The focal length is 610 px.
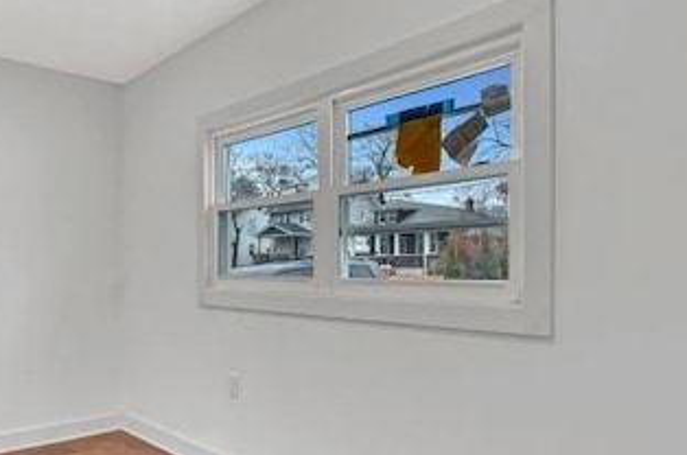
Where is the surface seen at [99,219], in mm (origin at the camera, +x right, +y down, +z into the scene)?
(-1561, -41, 3793)

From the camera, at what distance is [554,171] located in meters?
1.82

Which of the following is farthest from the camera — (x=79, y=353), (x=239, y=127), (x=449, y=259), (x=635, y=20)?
(x=79, y=353)

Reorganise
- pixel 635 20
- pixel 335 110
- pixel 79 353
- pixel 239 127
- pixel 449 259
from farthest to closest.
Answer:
pixel 79 353 > pixel 239 127 > pixel 335 110 > pixel 449 259 > pixel 635 20

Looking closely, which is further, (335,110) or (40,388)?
(40,388)

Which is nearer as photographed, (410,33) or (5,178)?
(410,33)

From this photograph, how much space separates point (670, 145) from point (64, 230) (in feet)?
10.6

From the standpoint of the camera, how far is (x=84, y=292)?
12.1 ft

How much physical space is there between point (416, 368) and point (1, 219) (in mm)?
2593

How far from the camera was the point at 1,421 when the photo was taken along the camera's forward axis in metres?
3.29

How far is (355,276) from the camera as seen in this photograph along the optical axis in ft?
8.27

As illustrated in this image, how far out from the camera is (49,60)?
3493 millimetres

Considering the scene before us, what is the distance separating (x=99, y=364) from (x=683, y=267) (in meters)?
3.31

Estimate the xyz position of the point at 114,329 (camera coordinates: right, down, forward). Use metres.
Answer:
(-1.49, 0.67, 3.82)

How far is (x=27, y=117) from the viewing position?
138 inches

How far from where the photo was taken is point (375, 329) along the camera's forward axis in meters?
2.29

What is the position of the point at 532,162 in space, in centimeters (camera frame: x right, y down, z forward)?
(55, -18, 186)

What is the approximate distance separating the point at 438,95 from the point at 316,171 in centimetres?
68

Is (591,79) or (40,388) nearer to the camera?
(591,79)

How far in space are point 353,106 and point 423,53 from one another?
1.45 feet

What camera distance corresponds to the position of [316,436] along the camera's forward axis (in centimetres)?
249

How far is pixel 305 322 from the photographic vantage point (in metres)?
2.59

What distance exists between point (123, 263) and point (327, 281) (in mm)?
1867
